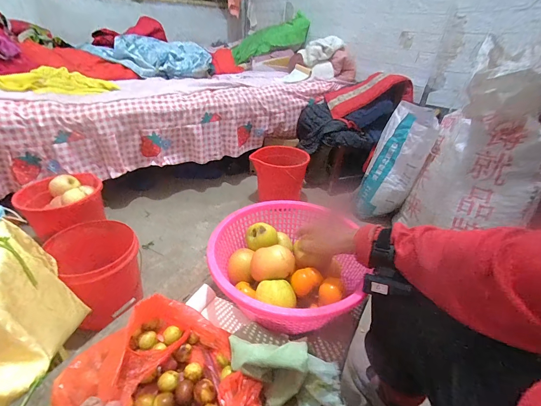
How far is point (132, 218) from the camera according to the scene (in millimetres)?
1339

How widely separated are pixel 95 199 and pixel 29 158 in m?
0.424

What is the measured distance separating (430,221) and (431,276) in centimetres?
89.5

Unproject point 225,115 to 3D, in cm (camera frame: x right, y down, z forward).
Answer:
(-23.0, -45.0, 149.0)

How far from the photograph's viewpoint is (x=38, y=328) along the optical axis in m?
0.509

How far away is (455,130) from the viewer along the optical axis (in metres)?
1.071

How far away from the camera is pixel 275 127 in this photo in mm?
1651

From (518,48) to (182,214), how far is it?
1526 mm

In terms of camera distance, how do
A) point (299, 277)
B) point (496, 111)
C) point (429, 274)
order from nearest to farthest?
point (429, 274) < point (299, 277) < point (496, 111)

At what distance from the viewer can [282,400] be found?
420 mm

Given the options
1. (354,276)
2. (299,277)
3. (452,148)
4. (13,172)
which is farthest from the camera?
(13,172)

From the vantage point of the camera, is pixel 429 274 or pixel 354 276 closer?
pixel 429 274

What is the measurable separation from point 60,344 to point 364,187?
1.205m

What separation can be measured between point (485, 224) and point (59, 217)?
1472 millimetres

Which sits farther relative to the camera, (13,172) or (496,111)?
(13,172)

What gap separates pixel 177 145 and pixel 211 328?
1145mm

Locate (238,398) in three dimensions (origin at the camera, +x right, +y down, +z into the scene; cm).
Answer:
(-4.4, 26.4, 39.4)

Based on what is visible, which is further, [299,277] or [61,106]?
[61,106]

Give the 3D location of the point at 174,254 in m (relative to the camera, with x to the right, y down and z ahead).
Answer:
(-0.378, 0.203, 1.150)

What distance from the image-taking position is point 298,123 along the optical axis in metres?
1.660

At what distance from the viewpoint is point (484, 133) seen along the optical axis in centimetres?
101.4

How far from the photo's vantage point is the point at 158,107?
134.4cm

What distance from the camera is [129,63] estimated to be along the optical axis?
1736mm
